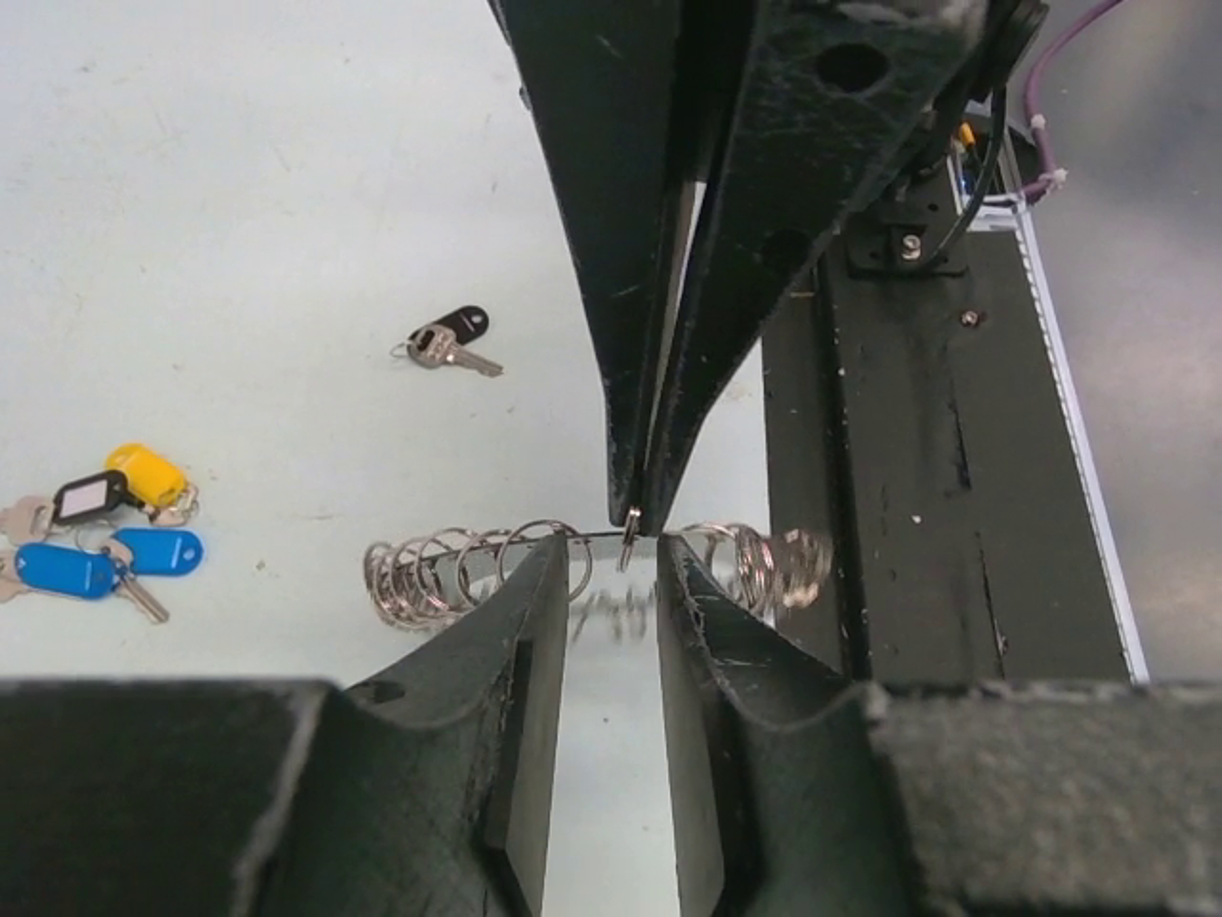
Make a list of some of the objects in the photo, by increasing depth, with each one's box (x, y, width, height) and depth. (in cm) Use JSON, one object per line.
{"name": "blue key tag", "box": [15, 543, 101, 57], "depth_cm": 34.6}
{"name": "silver key", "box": [101, 539, 69, 86], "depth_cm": 35.0}
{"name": "silver key", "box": [0, 550, 29, 54], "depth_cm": 35.2}
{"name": "blue key tag", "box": [111, 527, 93, 50], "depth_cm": 35.4}
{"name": "key with black tag", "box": [52, 470, 84, 55], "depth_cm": 36.0}
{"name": "silver key", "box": [0, 497, 53, 49], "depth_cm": 36.4}
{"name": "yellow key tag", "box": [105, 443, 84, 65], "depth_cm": 36.9}
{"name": "silver key", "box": [407, 325, 97, 51], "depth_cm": 40.8}
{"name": "key with black tag", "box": [391, 306, 100, 51], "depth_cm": 41.8}

